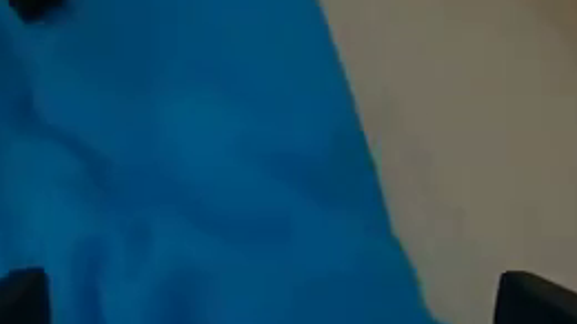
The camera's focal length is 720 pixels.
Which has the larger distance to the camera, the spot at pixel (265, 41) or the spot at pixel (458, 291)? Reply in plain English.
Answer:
Looks like the spot at pixel (265, 41).
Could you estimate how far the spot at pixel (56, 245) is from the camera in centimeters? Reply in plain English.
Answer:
Maybe 18.7 cm.
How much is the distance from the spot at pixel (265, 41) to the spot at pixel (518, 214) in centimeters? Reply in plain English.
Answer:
My estimate is 8.1 cm.
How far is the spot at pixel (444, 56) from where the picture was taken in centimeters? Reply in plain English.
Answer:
It's roughly 19.9 cm from the lens.
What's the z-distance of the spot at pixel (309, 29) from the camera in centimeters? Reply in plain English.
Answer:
Depth: 20.2 cm.
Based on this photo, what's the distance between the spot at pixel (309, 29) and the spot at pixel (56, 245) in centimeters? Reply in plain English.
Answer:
9.1 cm or so.
